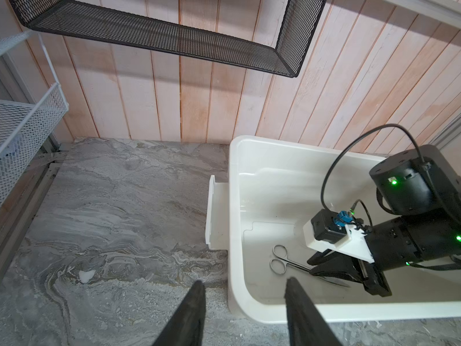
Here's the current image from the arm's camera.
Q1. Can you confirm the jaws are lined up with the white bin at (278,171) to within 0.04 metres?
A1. no

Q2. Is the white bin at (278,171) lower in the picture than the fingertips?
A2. no

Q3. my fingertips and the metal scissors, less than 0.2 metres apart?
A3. no

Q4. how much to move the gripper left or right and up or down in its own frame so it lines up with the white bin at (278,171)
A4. right by 0.066 metres and down by 0.063 metres

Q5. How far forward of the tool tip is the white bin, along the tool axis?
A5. 0.266 metres

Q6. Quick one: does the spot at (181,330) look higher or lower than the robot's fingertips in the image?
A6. lower

